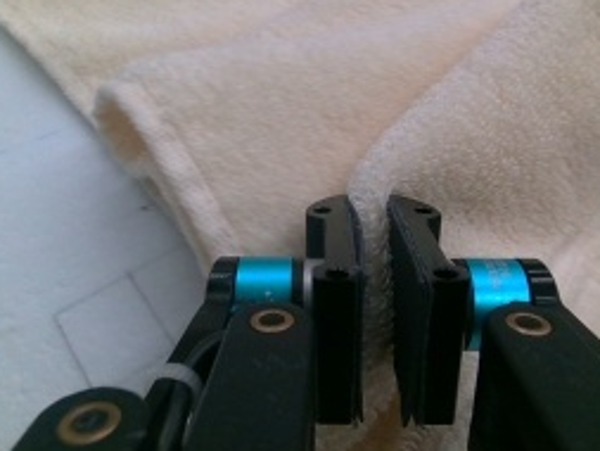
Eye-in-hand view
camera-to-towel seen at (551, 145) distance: 13 cm
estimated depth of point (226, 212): 11 cm
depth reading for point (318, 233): 10 cm
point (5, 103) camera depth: 16 cm
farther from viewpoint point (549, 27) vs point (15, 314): point (549, 27)
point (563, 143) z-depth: 14 cm
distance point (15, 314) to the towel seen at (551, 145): 14 cm
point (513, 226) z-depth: 13 cm
